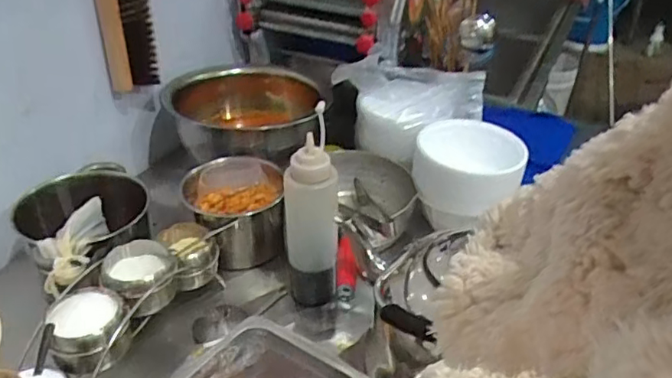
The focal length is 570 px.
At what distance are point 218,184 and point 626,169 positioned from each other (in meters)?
0.75

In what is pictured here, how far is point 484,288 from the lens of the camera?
0.835 ft

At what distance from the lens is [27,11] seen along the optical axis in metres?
0.74

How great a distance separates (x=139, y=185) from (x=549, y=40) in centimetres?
143.9

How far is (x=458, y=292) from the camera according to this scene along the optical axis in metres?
0.26

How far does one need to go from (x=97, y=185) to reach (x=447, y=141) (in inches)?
21.44

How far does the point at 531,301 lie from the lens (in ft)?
0.74

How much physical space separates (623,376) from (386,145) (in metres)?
0.87

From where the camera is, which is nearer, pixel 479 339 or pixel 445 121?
pixel 479 339

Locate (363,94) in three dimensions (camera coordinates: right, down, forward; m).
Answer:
(0.047, -0.158, 0.957)

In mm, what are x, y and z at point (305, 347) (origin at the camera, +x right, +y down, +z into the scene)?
(-33, 172, 624)

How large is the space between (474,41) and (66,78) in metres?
0.72

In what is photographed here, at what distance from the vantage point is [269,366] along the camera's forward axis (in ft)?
1.94

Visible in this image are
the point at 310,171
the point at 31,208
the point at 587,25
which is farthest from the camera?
the point at 587,25

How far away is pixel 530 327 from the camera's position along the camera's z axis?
223mm

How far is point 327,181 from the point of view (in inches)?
27.24

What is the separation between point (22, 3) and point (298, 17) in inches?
25.67

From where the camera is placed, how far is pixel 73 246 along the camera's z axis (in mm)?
713

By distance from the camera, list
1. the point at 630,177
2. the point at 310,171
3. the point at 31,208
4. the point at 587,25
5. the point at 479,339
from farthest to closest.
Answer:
the point at 587,25 → the point at 31,208 → the point at 310,171 → the point at 479,339 → the point at 630,177

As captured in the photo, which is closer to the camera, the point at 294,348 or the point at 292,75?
the point at 294,348

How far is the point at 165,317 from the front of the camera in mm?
763

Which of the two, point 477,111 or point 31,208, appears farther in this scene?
point 477,111

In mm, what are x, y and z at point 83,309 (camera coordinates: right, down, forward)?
(-280, 133, 635)
